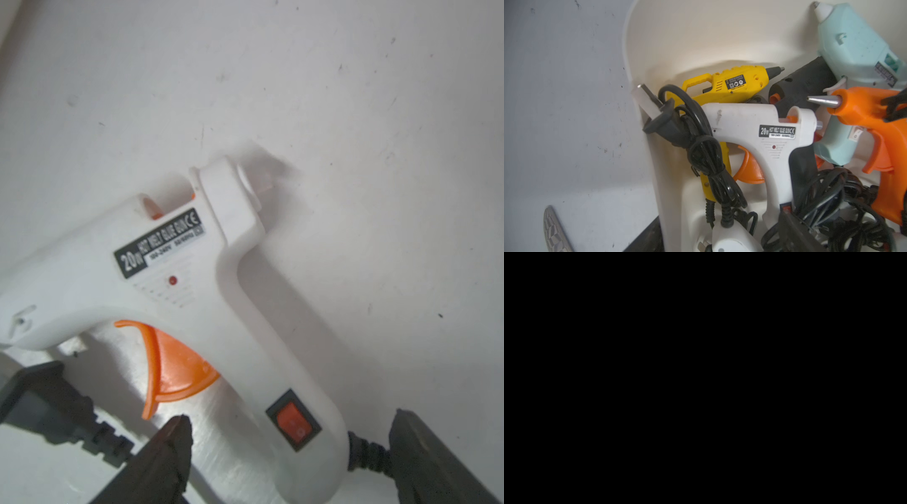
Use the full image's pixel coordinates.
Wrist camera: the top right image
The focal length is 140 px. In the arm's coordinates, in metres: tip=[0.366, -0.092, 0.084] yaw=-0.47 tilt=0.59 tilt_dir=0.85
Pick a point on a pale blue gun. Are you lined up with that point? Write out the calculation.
Pale blue gun: pixel (857, 55)
Where the gripper would land: (703, 185)
Gap right in the picture: about 0.113 m
Gap up in the picture: about 0.107 m
Picture right, in the arm's axes = (cos(yaw), sin(yaw)) = (cos(-0.47), sin(-0.47)) = (0.892, -0.453)
Picture up, in the arm's axes = (-sin(yaw), cos(yaw)) = (0.453, 0.892)
Move = gap right * picture right + gap up * picture up = 0.113 * (0.892, -0.453) + 0.107 * (0.453, 0.892) = (0.149, 0.044) m
Target = tip + move = (0.366, -0.092) + (0.149, 0.044) = (0.515, -0.048) m
Length of the move = sqrt(0.149^2 + 0.044^2) = 0.155 m
Lined up (within 0.02 m)? 0.155 >= 0.02, so no
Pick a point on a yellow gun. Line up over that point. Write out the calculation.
Yellow gun: pixel (733, 85)
Where the gripper would land: (703, 185)
Gap right in the picture: about 0.020 m
Gap up in the picture: about 0.088 m
Picture right, in the arm's axes = (cos(yaw), sin(yaw)) = (cos(-0.47), sin(-0.47)) = (0.892, -0.453)
Picture up, in the arm's axes = (-sin(yaw), cos(yaw)) = (0.453, 0.892)
Move = gap right * picture right + gap up * picture up = 0.020 * (0.892, -0.453) + 0.088 * (0.453, 0.892) = (0.058, 0.069) m
Target = tip + move = (0.366, -0.092) + (0.058, 0.069) = (0.424, -0.023) m
Length of the move = sqrt(0.058^2 + 0.069^2) = 0.090 m
Lined up before the move (within 0.02 m)? 0.090 >= 0.02, so no
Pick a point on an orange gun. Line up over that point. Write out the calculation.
Orange gun: pixel (875, 122)
Where the gripper would land: (703, 185)
Gap right in the picture: about 0.103 m
Gap up in the picture: about 0.054 m
Picture right, in the arm's axes = (cos(yaw), sin(yaw)) = (cos(-0.47), sin(-0.47)) = (0.892, -0.453)
Picture up, in the arm's axes = (-sin(yaw), cos(yaw)) = (0.453, 0.892)
Move = gap right * picture right + gap up * picture up = 0.103 * (0.892, -0.453) + 0.054 * (0.453, 0.892) = (0.116, 0.002) m
Target = tip + move = (0.366, -0.092) + (0.116, 0.002) = (0.482, -0.090) m
Length of the move = sqrt(0.116^2 + 0.002^2) = 0.116 m
Lined up before the move (within 0.02 m)? 0.116 >= 0.02, so no
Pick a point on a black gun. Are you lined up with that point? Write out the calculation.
Black gun: pixel (804, 87)
Where the gripper would land: (703, 185)
Gap right in the picture: about 0.079 m
Gap up in the picture: about 0.086 m
Picture right, in the arm's axes = (cos(yaw), sin(yaw)) = (cos(-0.47), sin(-0.47)) = (0.892, -0.453)
Picture up, in the arm's axes = (-sin(yaw), cos(yaw)) = (0.453, 0.892)
Move = gap right * picture right + gap up * picture up = 0.079 * (0.892, -0.453) + 0.086 * (0.453, 0.892) = (0.109, 0.041) m
Target = tip + move = (0.366, -0.092) + (0.109, 0.041) = (0.475, -0.051) m
Length of the move = sqrt(0.109^2 + 0.041^2) = 0.116 m
Lined up (within 0.02 m)? 0.116 >= 0.02, so no
